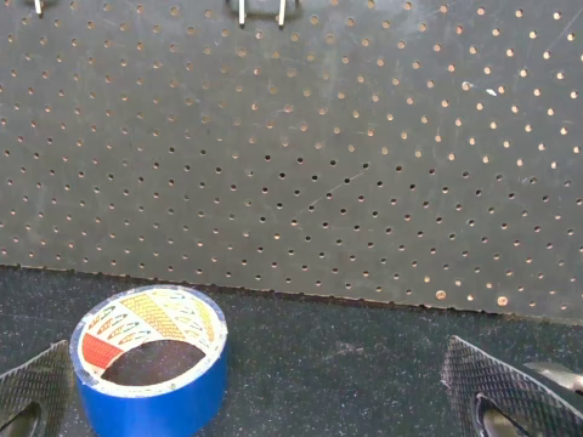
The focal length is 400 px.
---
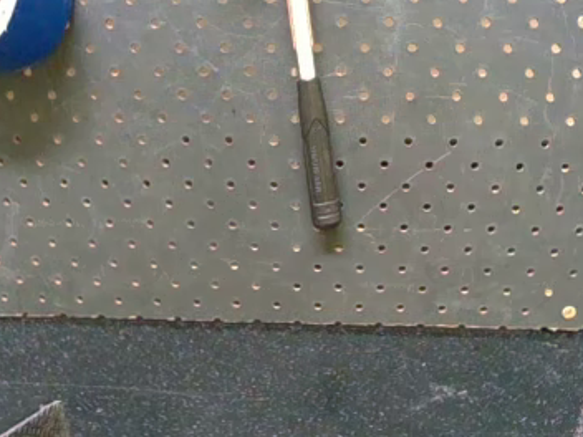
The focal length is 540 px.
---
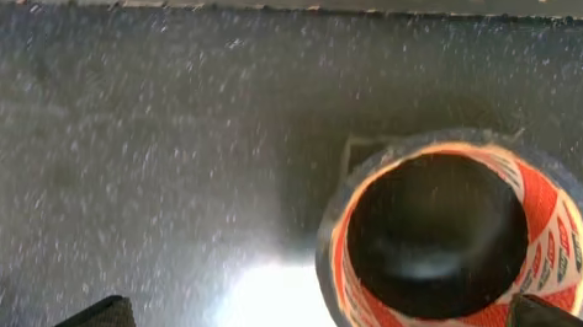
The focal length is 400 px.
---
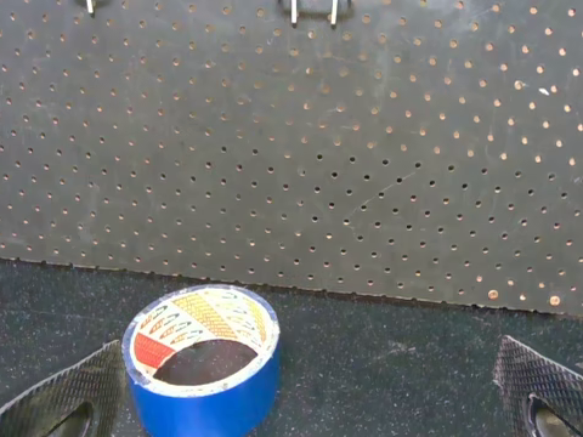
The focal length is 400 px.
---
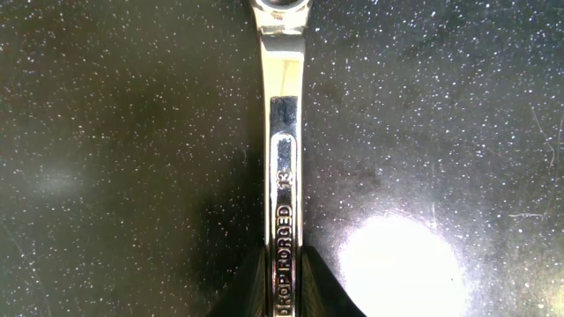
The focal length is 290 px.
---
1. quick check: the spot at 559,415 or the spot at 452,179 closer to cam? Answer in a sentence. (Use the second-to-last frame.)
Out of the spot at 559,415 and the spot at 452,179, closest to the camera is the spot at 559,415.
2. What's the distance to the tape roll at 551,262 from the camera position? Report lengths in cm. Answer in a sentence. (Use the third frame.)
In camera coordinates, the tape roll at 551,262 has a depth of 13.9 cm.
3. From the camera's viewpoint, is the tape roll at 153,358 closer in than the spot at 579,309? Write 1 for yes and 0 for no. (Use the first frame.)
1
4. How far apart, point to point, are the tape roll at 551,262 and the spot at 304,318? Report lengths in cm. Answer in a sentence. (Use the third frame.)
The tape roll at 551,262 and the spot at 304,318 sit about 10.8 cm from each other.
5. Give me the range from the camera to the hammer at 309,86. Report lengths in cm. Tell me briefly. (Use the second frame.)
The hammer at 309,86 is at a depth of 30.0 cm.
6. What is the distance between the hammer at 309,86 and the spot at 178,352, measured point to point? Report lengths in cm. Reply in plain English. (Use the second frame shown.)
Straight-line distance, the hammer at 309,86 to the spot at 178,352: 17.7 cm.
